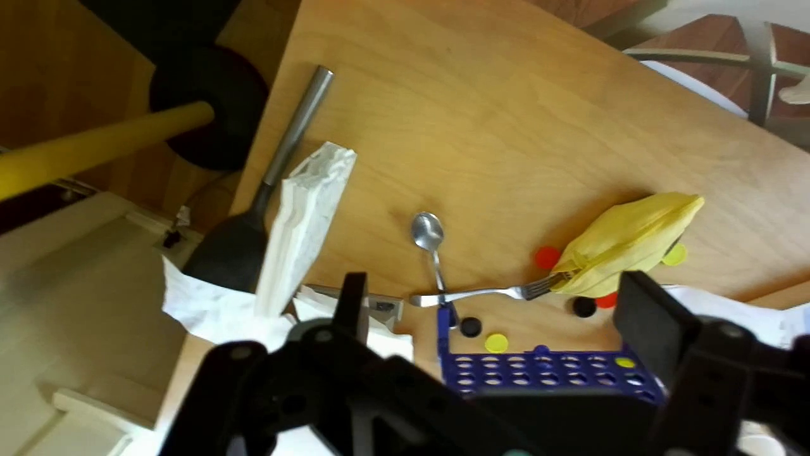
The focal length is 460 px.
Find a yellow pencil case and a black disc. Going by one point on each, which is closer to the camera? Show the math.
Yellow pencil case: pixel (628, 238), depth: about 55.1 cm
Black disc: pixel (206, 73), depth: about 156.9 cm
Depths: 55.1 < 156.9
Closer: yellow pencil case
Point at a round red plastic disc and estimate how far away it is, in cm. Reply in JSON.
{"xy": [547, 257], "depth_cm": 61.6}
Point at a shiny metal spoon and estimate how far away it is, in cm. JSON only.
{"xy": [426, 227], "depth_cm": 61.0}
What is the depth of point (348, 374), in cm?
9.7
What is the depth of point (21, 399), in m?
1.14
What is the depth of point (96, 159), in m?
1.13
